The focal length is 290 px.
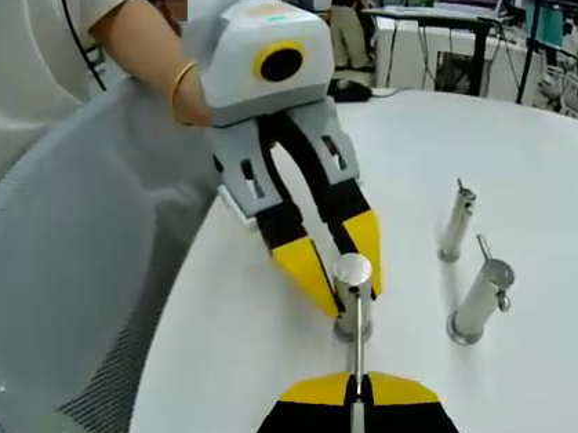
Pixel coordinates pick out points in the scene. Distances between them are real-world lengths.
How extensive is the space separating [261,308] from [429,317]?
0.384ft

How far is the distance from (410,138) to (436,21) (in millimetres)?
337

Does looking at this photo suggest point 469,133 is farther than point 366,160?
Yes

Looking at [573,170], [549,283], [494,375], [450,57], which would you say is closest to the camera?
[494,375]

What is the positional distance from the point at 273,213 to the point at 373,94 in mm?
432

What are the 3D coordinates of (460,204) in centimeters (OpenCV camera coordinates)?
(11.0, -1.0, 16.7)

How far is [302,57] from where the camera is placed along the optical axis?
0.134m

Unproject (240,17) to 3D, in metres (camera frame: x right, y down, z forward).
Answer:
(-0.029, -0.098, 0.119)

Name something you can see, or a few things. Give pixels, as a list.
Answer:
- cotter pin [356,342]

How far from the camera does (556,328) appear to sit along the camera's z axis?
5.20 inches

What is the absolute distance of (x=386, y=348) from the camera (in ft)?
0.528

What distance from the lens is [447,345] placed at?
152 millimetres

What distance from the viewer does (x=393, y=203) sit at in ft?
0.852

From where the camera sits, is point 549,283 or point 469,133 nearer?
point 549,283

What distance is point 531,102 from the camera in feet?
5.045

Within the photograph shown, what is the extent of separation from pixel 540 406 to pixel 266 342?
0.186 metres

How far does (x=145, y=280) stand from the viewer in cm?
26.5

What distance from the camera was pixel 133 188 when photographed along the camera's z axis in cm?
27.1
